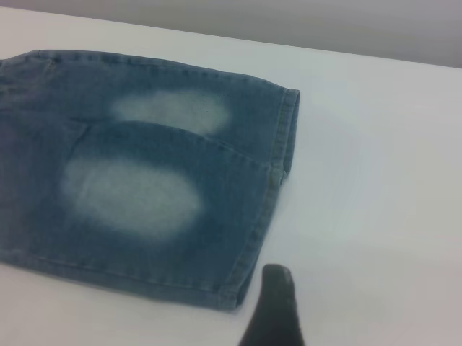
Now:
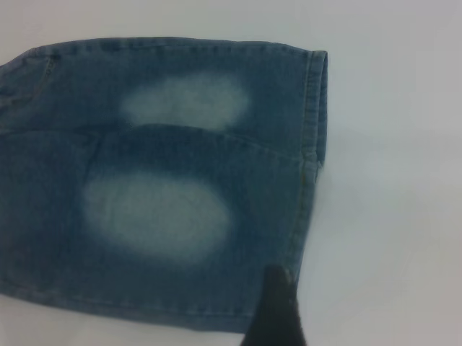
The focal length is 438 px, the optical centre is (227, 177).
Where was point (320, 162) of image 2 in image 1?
[286, 172]
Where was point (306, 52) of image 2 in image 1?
[282, 89]
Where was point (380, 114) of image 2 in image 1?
[340, 144]
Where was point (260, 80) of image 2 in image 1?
[240, 102]
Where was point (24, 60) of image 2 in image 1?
[27, 58]
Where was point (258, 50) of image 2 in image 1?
[241, 81]
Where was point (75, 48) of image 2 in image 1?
[77, 56]
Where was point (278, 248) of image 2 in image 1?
[240, 236]
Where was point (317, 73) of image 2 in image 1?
[290, 105]
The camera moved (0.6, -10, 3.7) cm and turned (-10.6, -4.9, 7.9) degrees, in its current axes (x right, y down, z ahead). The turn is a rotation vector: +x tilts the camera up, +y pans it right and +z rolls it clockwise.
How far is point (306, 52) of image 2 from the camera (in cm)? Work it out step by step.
Match in image 1: (282, 89)
Lens distortion: small
Corrected for the turn = (282, 89) rotated by (10.6, 4.9, -7.9) degrees = (305, -11)
Shift in y = -11 − 52 = -63 px
Pixels from centre = -11 − 177 = -188 px
Depth = (focal length × move down − pixels from centre × move ahead) ÷ shift = (438 × (-10) − (-188) × 3.7) ÷ (-63) = (-4380 − (-695.6)) ÷ (-63) = -3684.4 ÷ (-63) = 58.5 cm
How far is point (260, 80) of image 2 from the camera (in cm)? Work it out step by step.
Match in image 1: (240, 102)
Lens distortion: small
Corrected for the turn = (240, 102) rotated by (10.6, 4.9, -7.9) degrees = (262, 11)
Shift in y = 11 − 80 = -69 px
Pixels from centre = 11 − 177 = -166 px
Depth = (focal length × move down − pixels from centre × move ahead) ÷ shift = (438 × (-10) − (-166) × 3.7) ÷ (-69) = (-4380 − (-614.2)) ÷ (-69) = -3765.8 ÷ (-69) = 54.6 cm
